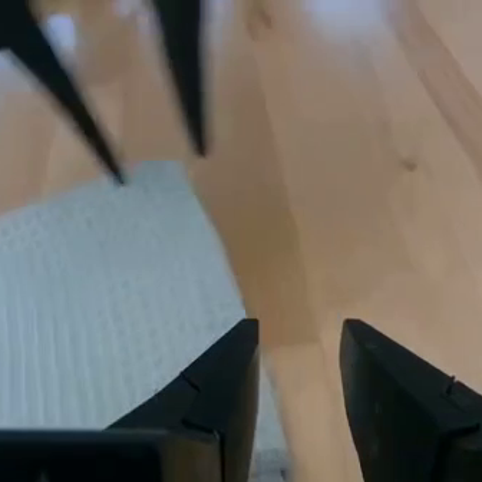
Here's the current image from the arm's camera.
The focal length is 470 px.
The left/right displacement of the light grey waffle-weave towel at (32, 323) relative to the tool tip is 12.0 cm to the left.
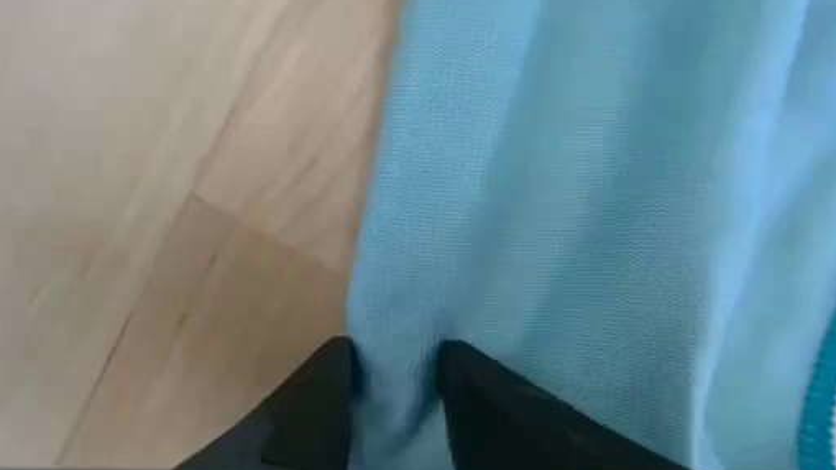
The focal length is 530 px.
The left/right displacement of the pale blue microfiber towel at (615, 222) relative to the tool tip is 4.2 cm to the right.
